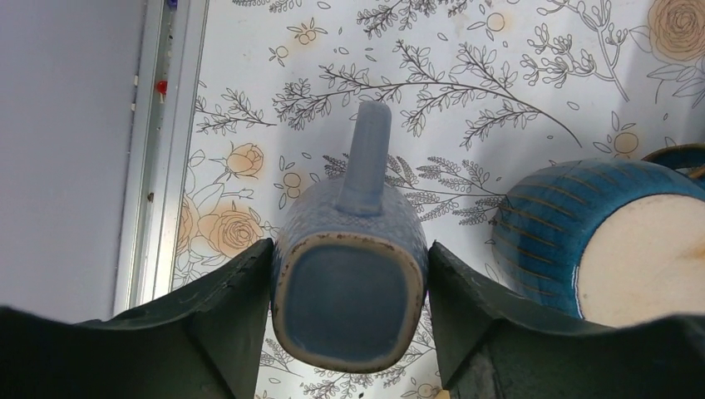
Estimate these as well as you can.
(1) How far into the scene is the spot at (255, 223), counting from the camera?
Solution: 189 millimetres
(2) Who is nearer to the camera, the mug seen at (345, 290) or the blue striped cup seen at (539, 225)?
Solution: the mug
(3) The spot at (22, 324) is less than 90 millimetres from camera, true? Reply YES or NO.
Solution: YES
